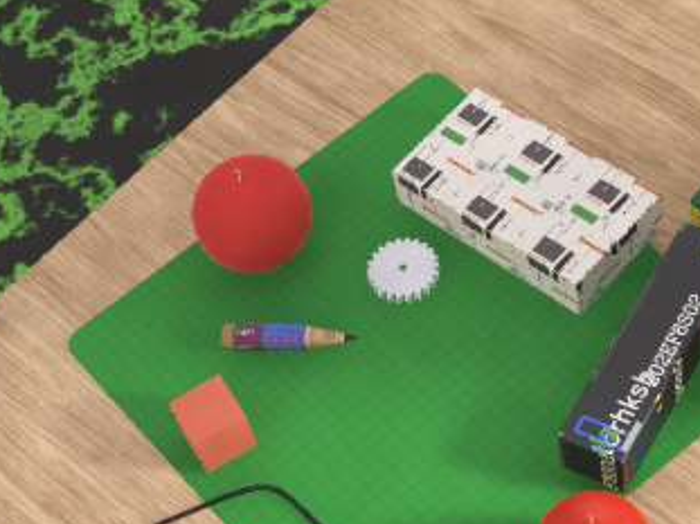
Operator: Point (122, 169) farther than the marker at (277, 338) by? (in feet) Format: JSON
Robot: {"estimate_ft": 3.9}
Operator: Estimate the camera's range to point (464, 66). (in feet) Format: JSON
Robot: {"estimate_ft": 5.0}
Operator: Which of point (185, 82) or the box at (530, 199) is the shorter distance from the camera? Format: JSON
Robot: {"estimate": "box at (530, 199)"}
Operator: Under 9 ft from the camera, point (21, 372)? Format: JSON
Robot: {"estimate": true}
Operator: Determine whether point (588, 221) is positioned at a distance of less than 6.7 ft from the camera. Format: JSON
Robot: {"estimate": true}
Operator: What's the spatial distance between point (185, 82) and the box at (530, 199)? (in feet) Format: JSON
Robot: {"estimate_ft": 4.3}
Operator: For the log: distance between the marker at (277, 338) and point (122, 169)? (in feet) Format: JSON
Robot: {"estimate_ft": 4.0}
